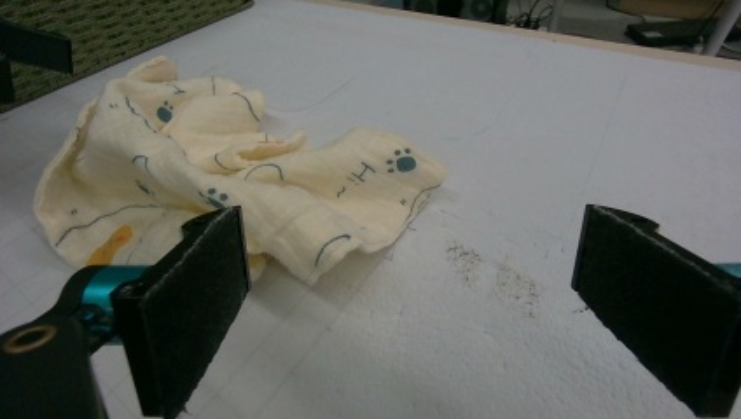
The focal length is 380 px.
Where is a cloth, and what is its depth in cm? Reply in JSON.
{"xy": [168, 156], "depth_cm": 18.2}
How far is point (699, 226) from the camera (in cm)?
19.9
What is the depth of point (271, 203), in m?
0.167
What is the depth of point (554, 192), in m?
0.223
